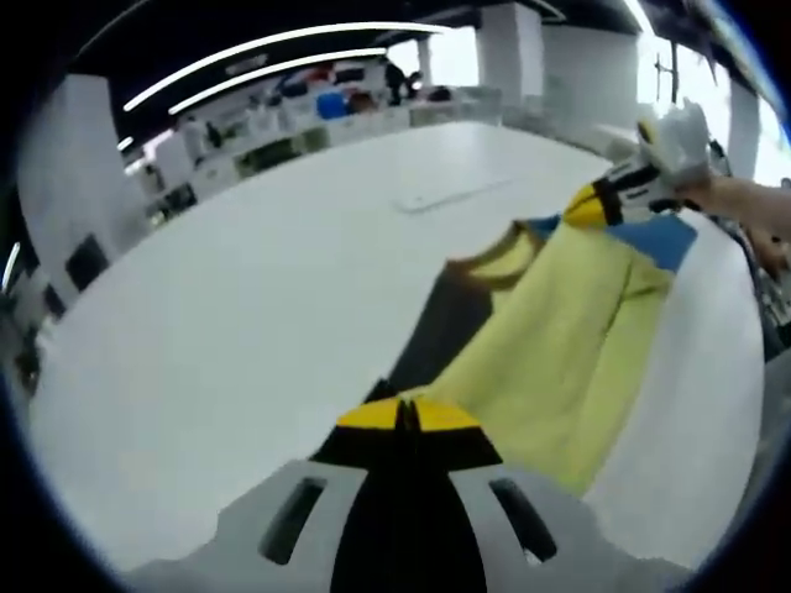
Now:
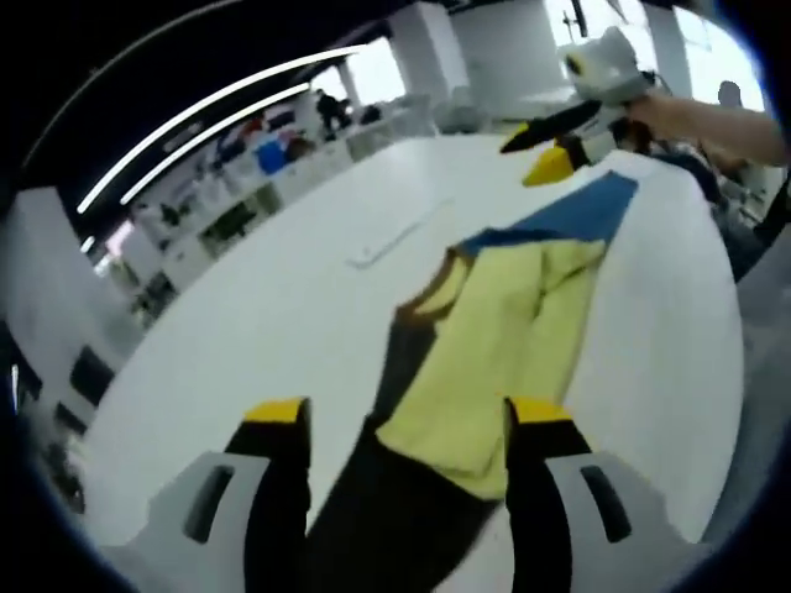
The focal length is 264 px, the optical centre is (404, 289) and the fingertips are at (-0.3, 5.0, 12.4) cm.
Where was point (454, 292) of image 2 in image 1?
[518, 266]
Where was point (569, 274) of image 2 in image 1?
[641, 291]
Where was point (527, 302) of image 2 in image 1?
[606, 302]
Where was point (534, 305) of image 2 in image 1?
[612, 308]
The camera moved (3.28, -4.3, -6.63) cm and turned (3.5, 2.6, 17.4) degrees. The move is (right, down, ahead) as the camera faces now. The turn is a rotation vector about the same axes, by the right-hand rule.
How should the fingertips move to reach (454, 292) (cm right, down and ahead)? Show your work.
In image 1: (518, 266)
Lens distortion: too large to triangulate
Depth ≈ 31.6 cm
Right of the camera = (x − centre x) × depth ÷ focal length = (454 − 404) × 31.6 ÷ 264 = 6.0 cm
Down from the camera = (y − centre y) × depth ÷ focal length = (292 − 289) × 31.6 ÷ 264 = 0.4 cm
From the fingertips = (right, down, depth) − fingertips = (6.0, 0.4, 31.6) − (-0.3, 5.0, 12.4) = (6.3, -4.6, 19.2) cm
Between the fingers? no
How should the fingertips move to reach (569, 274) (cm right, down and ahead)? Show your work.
In image 1: (641, 291)
Lens distortion: too large to triangulate
Depth ≈ 27.0 cm
Right of the camera ≈ 19.7 cm
Down from the camera ≈ -1.8 cm
From the fingertips = (right, down, depth) − fingertips = (19.7, -1.8, 27.0) − (-0.3, 5.0, 12.4) = (20.0, -6.8, 14.6) cm
Between the fingers? no
